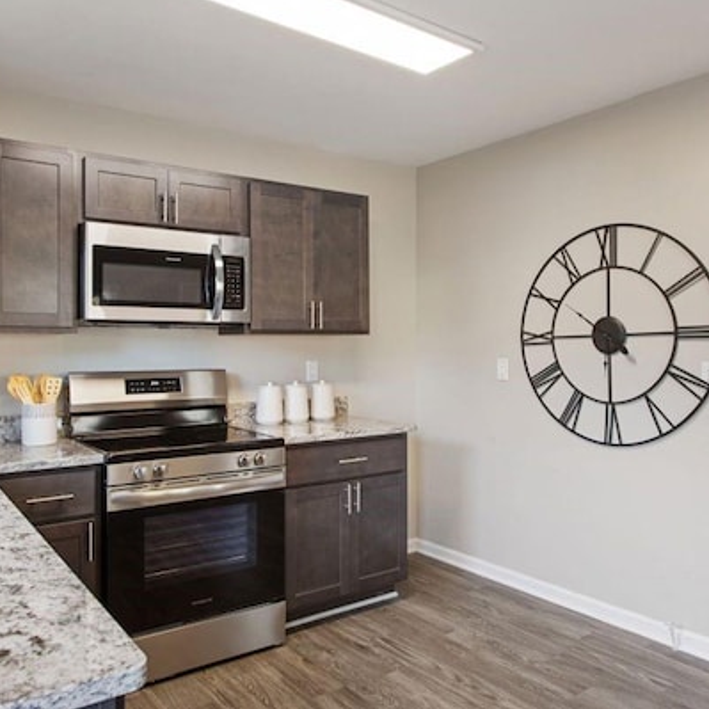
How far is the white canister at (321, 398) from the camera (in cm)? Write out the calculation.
Edge pixels: (323, 380), (323, 422)
Physical span ≈ 22.9 cm
Apparent span = 422 − 380 = 42 px
Focal length ≈ 680 px
Distance from the camera = focal length × physical span ÷ apparent span = 680 × 22.9 ÷ 42 = 370.8 cm
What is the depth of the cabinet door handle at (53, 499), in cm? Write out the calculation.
Edge pixels: (25, 502), (75, 495)
Physical span ≈ 18.1 cm
Apparent span = √((75 − 25)² + (502 − 495)²) = 50 px
Distance from the camera = focal length × physical span ÷ apparent span = 680 × 18.1 ÷ 50 = 246.2 cm
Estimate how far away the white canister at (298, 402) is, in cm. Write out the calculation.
Edge pixels: (297, 381), (296, 424)
Physical span ≈ 23.0 cm
Apparent span = √((297 − 296)² + (424 − 381)²) = 43 px
Distance from the camera = focal length × physical span ÷ apparent span = 680 × 23.0 ÷ 43 = 363.7 cm
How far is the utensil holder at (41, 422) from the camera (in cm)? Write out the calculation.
Edge pixels: (39, 403), (39, 446)
Physical span ≈ 17.6 cm
Apparent span = 446 − 403 = 43 px
Distance from the camera = focal length × physical span ÷ apparent span = 680 × 17.6 ÷ 43 = 278.3 cm
